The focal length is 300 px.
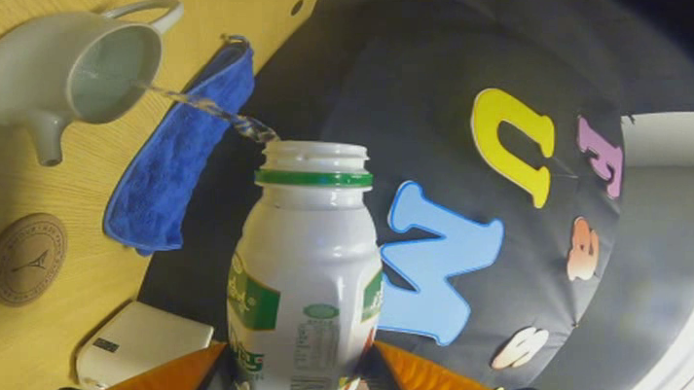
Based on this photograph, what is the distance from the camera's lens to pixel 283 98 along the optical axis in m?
0.514

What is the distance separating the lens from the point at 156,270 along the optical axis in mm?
415

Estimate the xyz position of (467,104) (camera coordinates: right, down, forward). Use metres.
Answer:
(0.287, -0.246, 0.588)

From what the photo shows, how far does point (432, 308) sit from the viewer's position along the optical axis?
1.803 ft

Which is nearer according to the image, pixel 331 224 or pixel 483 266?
pixel 331 224

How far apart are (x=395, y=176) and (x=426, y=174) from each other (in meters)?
0.068

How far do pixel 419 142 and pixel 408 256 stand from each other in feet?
0.822

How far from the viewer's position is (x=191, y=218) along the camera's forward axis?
439mm

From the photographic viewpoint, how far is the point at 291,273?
9.0cm

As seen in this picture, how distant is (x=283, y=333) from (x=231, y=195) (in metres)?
0.408

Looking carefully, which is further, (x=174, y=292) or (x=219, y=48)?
(x=174, y=292)

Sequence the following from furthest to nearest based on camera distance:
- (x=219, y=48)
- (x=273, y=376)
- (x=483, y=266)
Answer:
(x=483, y=266)
(x=219, y=48)
(x=273, y=376)

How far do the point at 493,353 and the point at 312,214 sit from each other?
793 millimetres

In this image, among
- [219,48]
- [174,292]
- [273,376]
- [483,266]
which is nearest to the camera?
[273,376]

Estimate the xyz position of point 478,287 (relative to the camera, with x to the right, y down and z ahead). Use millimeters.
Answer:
(307, 208, 576)

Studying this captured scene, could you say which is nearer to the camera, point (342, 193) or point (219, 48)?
point (342, 193)

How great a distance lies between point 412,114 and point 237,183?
0.369m

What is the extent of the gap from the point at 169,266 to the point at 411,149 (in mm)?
508

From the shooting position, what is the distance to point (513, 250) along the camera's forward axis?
0.593 metres

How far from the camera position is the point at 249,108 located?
0.492 m

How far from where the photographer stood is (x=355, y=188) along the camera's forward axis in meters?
0.103

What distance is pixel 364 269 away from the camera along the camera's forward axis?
10.0 cm

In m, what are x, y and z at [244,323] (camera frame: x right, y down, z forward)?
(-0.036, 0.053, 0.094)
